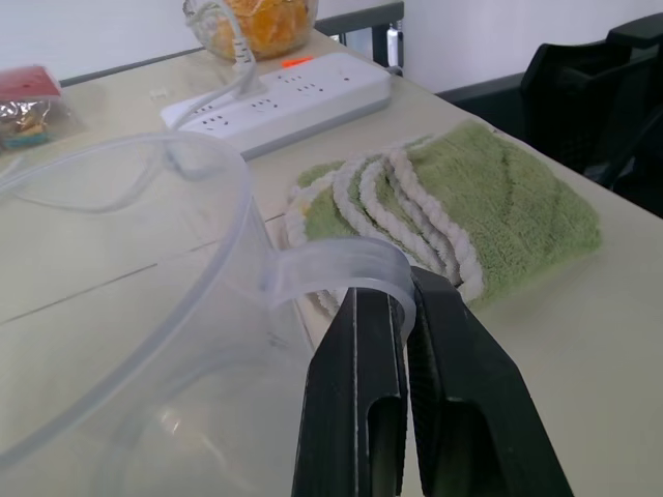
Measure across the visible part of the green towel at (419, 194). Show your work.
True size ~ 15.9 cm
Endpoints: (327, 164), (589, 251)
Size in the image = sqrt((589 - 327)**2 + (251 - 164)**2) = 276 px
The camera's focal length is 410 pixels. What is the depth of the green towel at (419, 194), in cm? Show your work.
Distance from the camera = focal length * true size / size in the image = 410 * 15.9 / 276 = 23.6 cm
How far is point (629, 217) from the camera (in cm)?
22.8
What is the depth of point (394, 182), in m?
0.24
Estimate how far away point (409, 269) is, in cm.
8.2
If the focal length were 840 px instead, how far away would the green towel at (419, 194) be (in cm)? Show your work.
Distance from the camera = focal length * true size / size in the image = 840 * 15.9 / 276 = 48.4 cm
